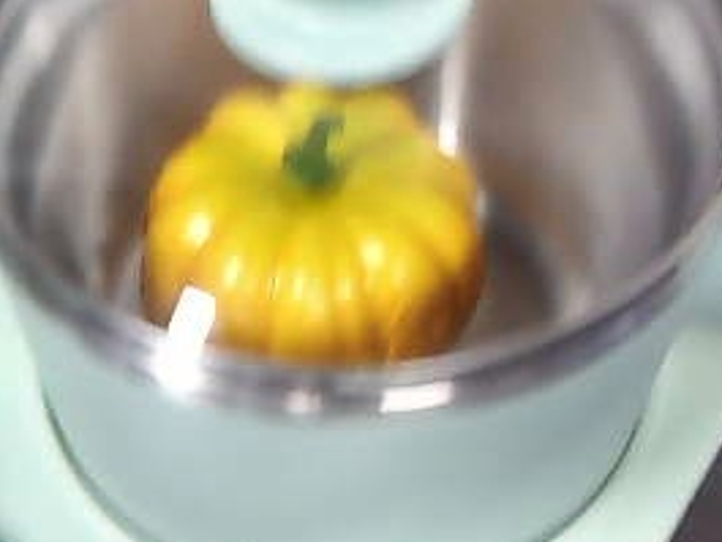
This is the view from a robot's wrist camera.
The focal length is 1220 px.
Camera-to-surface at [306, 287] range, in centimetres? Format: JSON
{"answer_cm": 26.7}
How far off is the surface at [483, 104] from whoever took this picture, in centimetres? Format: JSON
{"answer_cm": 29.9}
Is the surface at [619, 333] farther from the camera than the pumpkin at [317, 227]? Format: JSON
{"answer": false}
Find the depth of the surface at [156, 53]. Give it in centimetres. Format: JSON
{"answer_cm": 29.5}
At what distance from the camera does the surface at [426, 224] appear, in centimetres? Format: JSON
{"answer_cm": 27.6}
